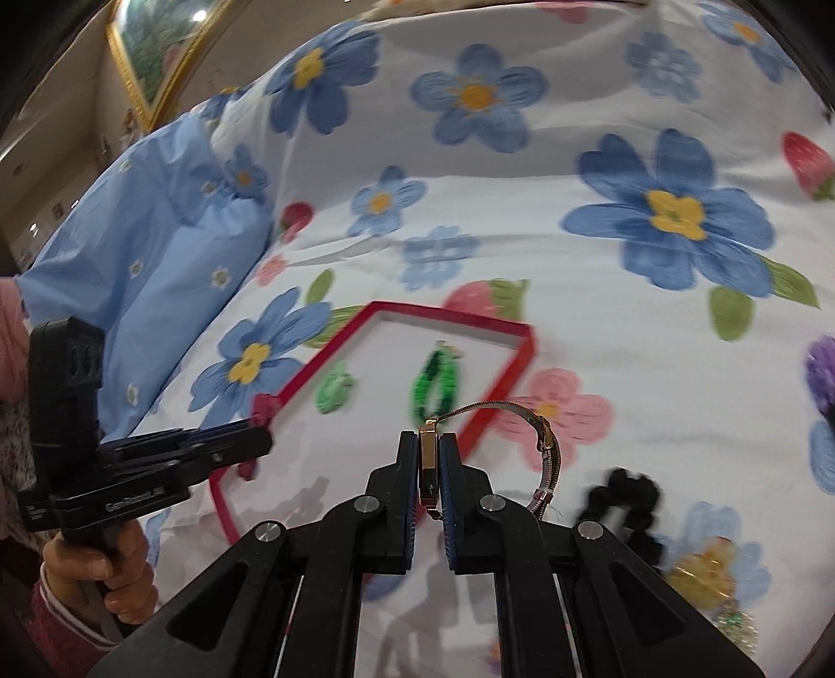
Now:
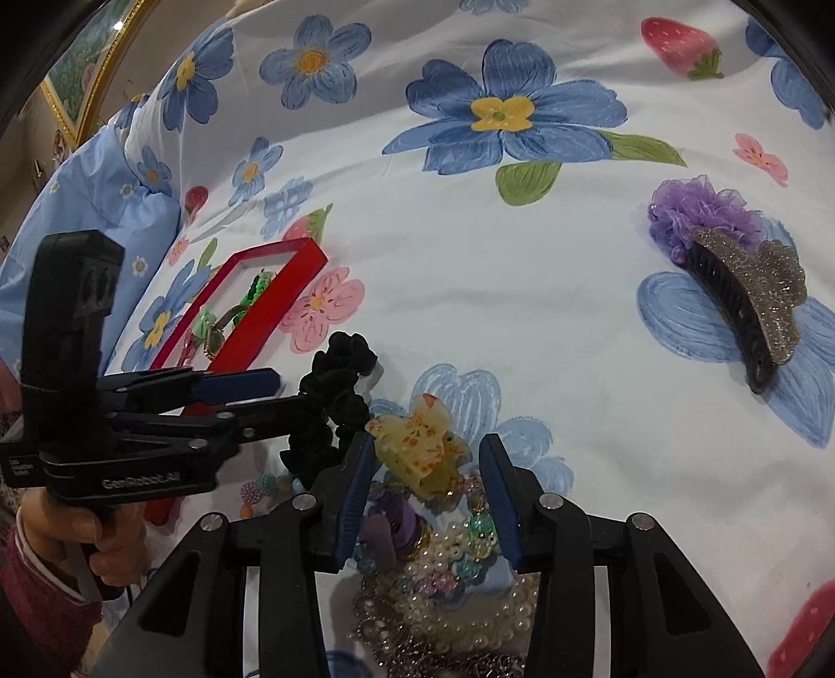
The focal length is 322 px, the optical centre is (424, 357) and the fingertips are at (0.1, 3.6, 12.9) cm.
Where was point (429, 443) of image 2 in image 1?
[724, 574]
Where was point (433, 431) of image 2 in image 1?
[723, 565]
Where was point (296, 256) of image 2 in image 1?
[521, 350]
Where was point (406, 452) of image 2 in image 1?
[712, 583]
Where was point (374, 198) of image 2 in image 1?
[581, 290]
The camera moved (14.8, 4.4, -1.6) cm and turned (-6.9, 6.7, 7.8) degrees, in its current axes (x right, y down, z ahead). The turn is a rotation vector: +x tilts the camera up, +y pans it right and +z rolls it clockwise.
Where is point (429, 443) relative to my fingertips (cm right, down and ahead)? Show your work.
Same point in image 1: (724, 574)
Lens distortion: too large to triangulate
Depth by eye ≈ 11.8 cm
Right of the camera = (x - centre x) · depth / focal length = (429 - 424) · 11.8 / 322 = 0.2 cm
Down from the camera = (y - centre y) · depth / focal length = (443 - 357) · 11.8 / 322 = 3.2 cm
Offset = (right, down, depth) - fingertips = (0.2, 3.2, 11.8) - (0.1, 3.6, 12.9) = (0.1, -0.4, -1.1) cm
Between the fingers? yes
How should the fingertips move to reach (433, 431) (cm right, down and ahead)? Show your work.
Same point in image 1: (723, 565)
Lens distortion: too large to triangulate
Depth by eye ≈ 12.2 cm
Right of the camera = (x - centre x) · depth / focal length = (433 - 424) · 12.2 / 322 = 0.3 cm
Down from the camera = (y - centre y) · depth / focal length = (431 - 357) · 12.2 / 322 = 2.8 cm
Offset = (right, down, depth) - fingertips = (0.3, 2.8, 12.2) - (0.1, 3.6, 12.9) = (0.2, -0.8, -0.7) cm
Between the fingers? yes
